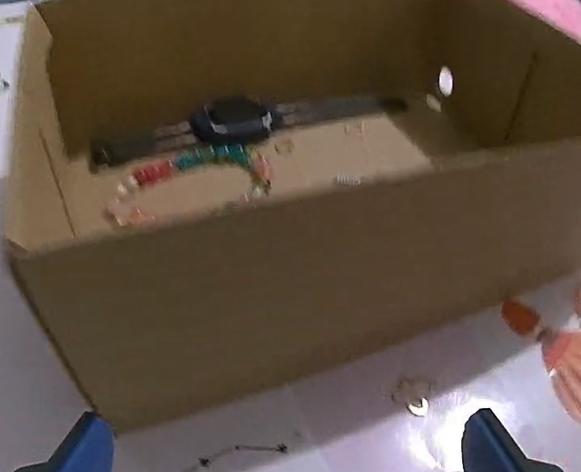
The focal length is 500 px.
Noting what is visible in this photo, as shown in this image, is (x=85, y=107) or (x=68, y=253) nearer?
(x=68, y=253)

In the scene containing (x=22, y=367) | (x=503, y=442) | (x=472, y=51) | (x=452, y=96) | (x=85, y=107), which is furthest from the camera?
(x=452, y=96)

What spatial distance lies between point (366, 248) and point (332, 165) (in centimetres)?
16.9

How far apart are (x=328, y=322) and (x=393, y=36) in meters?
0.27

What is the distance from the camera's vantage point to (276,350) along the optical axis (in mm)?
182

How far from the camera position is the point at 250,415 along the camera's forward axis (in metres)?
0.20

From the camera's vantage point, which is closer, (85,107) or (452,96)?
(85,107)

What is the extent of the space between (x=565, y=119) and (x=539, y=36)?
0.06 m

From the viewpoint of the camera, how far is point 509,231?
0.617 feet

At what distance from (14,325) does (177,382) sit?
10.9 centimetres

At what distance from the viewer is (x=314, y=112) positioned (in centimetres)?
35.4

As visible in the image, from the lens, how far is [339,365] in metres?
0.22

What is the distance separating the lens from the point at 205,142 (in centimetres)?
32.1

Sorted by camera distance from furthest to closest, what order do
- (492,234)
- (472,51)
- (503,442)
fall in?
(472,51), (492,234), (503,442)

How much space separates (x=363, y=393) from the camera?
209 mm

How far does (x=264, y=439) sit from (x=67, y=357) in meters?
0.09

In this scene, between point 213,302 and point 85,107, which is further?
point 85,107

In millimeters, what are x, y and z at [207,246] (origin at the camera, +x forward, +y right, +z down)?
(126, -21, 3)

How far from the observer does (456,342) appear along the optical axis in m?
0.23

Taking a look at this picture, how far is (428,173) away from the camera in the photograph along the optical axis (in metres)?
0.14

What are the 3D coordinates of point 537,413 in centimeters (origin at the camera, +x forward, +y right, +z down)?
(20.4, 11.8, 8.1)

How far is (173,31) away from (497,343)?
26.3cm

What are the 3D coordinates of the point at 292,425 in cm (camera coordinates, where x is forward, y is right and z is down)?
(19.6, 0.1, 7.9)
